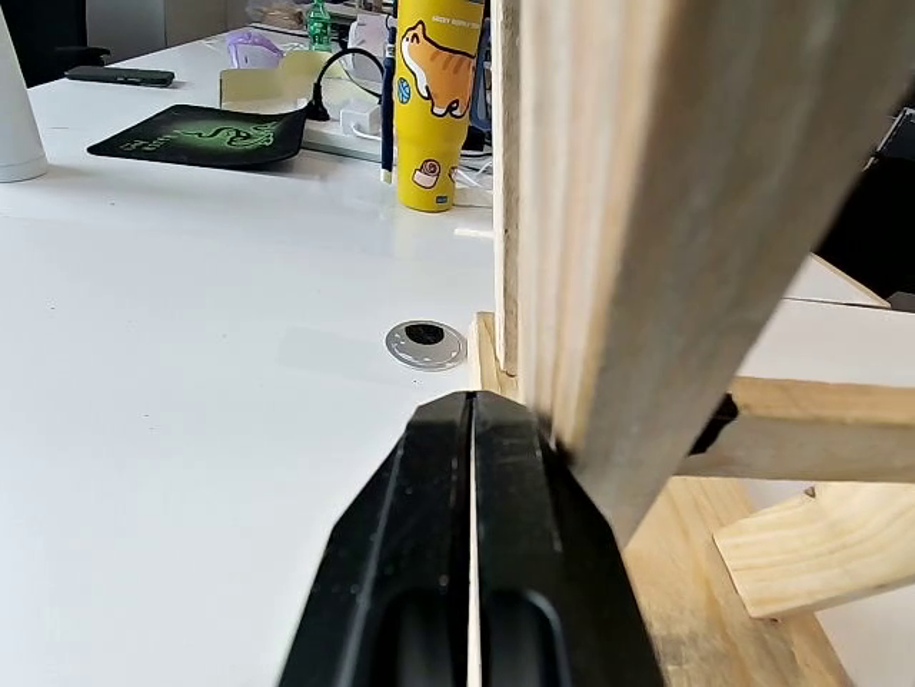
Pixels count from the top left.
how wide the metal grommet at 423,344 is? (Unit: inches) Tell me briefly.
The metal grommet at 423,344: about 2.2in.

